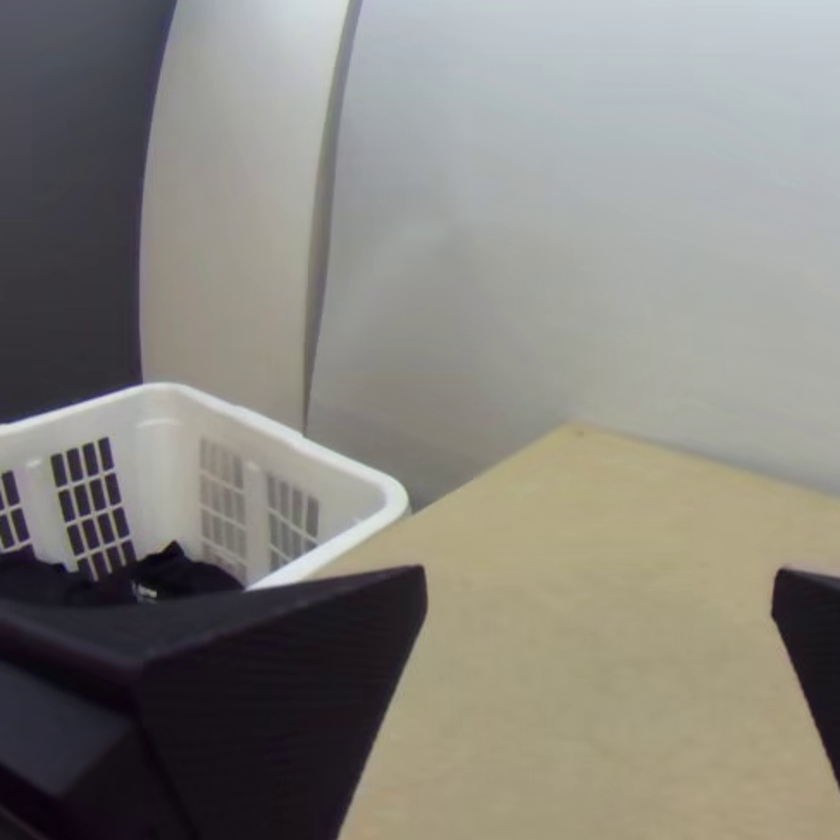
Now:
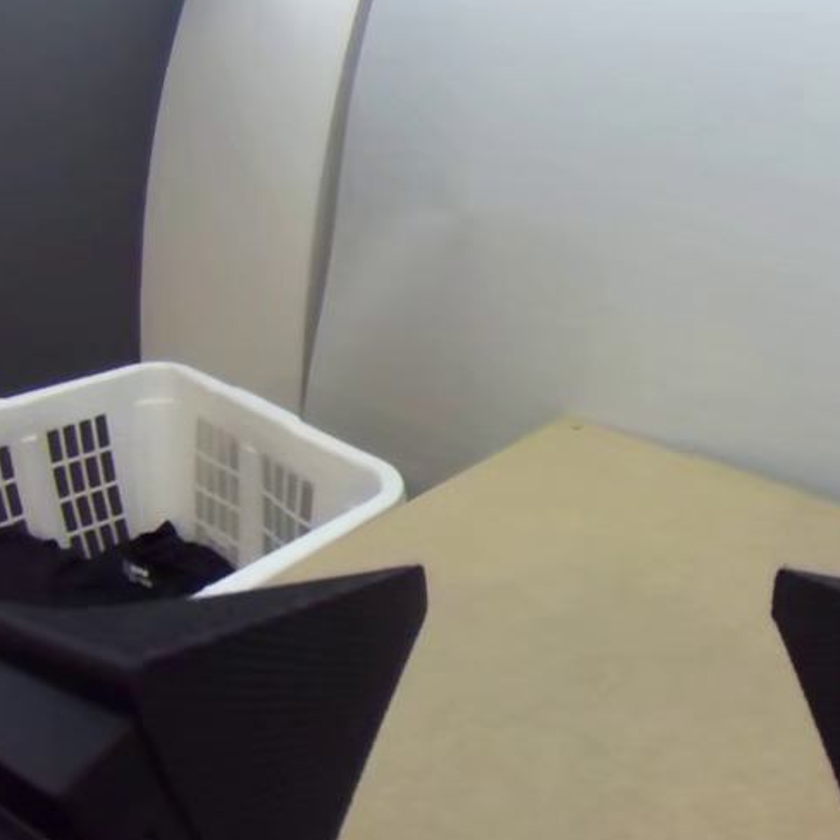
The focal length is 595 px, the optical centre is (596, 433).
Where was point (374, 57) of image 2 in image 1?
[364, 69]
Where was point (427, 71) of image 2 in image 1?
[418, 81]
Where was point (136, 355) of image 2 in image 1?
[137, 374]
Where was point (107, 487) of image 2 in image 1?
[112, 510]
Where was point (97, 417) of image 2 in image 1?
[100, 440]
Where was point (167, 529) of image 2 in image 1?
[174, 549]
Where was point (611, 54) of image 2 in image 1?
[601, 58]
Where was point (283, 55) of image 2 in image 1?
[273, 71]
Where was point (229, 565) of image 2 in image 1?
[238, 583]
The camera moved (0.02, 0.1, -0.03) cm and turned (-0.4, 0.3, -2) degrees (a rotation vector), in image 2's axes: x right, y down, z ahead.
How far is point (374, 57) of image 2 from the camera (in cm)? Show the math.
Match in image 1: (364, 69)
Lens distortion: too large to triangulate
Depth by eye: about 59.5 cm
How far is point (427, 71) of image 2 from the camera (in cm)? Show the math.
Match in image 1: (418, 81)
Lens distortion: too large to triangulate
Depth by eye: about 57.9 cm
